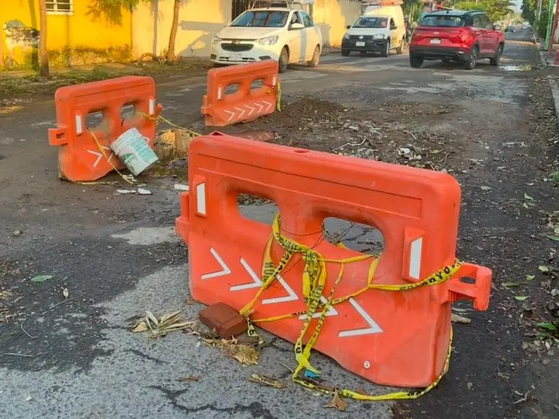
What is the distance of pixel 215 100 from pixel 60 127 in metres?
3.66

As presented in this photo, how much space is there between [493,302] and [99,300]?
2607mm

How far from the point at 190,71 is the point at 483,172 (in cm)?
1278

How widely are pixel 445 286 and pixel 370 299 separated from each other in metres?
0.41

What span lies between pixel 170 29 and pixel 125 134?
16.3m

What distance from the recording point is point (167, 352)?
3310 mm

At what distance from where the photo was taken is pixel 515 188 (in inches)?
276

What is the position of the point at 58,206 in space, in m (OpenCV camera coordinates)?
(-2.15, -0.03, 5.82)

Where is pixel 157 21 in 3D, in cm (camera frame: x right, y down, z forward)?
(-426, -654, 2105)

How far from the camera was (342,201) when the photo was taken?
3142 mm

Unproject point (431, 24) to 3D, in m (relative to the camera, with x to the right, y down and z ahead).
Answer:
(4.92, -6.03, 20.28)

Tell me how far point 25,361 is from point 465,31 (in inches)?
745

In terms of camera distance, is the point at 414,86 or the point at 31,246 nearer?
the point at 31,246

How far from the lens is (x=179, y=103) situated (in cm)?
1199

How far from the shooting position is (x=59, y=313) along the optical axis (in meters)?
3.69

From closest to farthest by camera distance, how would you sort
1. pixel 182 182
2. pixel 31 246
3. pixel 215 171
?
pixel 215 171 → pixel 31 246 → pixel 182 182

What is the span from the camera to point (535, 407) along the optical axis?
10.2 feet

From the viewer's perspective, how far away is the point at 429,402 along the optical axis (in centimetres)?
303

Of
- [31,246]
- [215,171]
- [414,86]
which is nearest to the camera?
[215,171]

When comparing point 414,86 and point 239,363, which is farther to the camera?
point 414,86

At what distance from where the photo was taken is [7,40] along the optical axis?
629 inches

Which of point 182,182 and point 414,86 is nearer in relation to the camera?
point 182,182

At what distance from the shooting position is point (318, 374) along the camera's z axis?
3.17m
